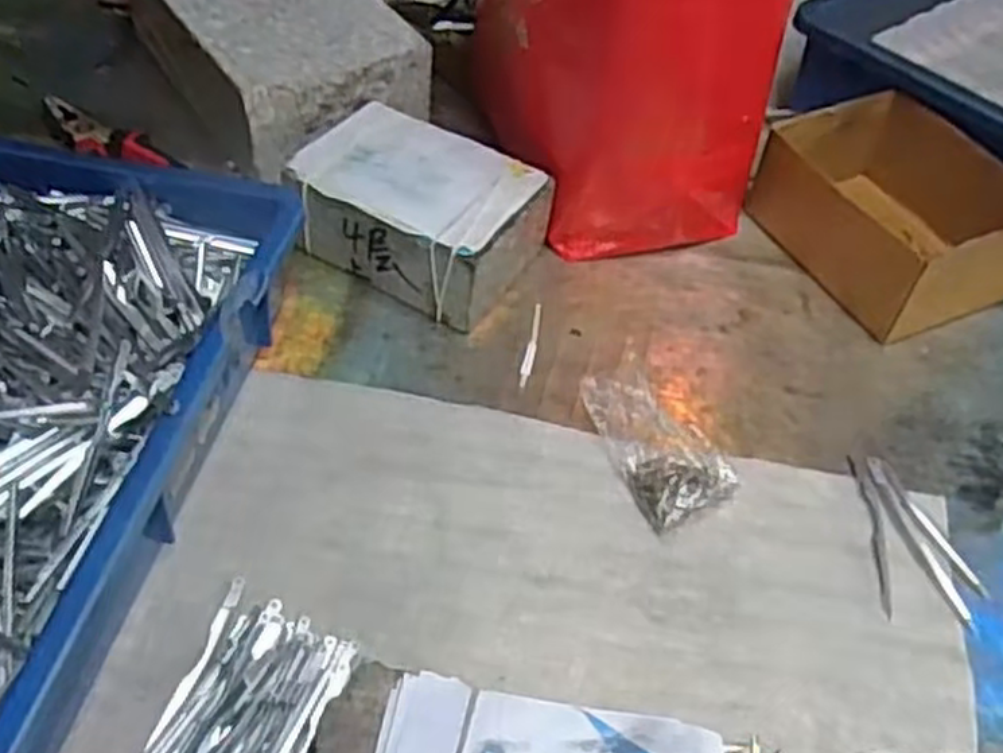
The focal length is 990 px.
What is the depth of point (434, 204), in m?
0.612
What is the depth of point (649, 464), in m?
0.530
